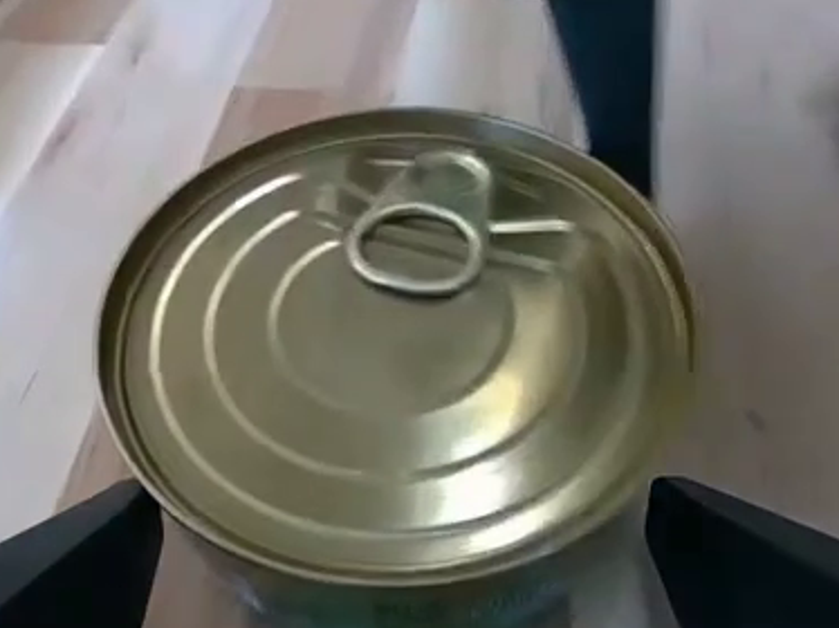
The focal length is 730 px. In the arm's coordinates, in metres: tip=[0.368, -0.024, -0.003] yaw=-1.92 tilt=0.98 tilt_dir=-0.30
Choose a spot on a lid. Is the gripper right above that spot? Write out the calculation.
Lid: at (395, 326)
Spot straight below the gripper: (415, 514)
Gap right in the picture ≈ -0.002 m
Gap up in the picture ≈ 0.017 m
Picture right, in the arm's axes = (cos(yaw), sin(yaw)) = (cos(-1.92), sin(-1.92)) = (-0.342, -0.940)
Picture up, in the arm's axes = (-sin(yaw), cos(yaw)) = (0.940, -0.342)
Move = gap right × picture right + gap up × picture up = -0.002 × (-0.342, -0.940) + 0.017 × (0.940, -0.342) = (0.017, -0.004) m
Target = tip + move = (0.368, -0.024) + (0.017, -0.004) = (0.385, -0.028) m
Length of the move = √(0.017² + (-0.004)²) = 0.017 m
Lined up (within 0.02 m)? 0.017 < 0.02, so yes
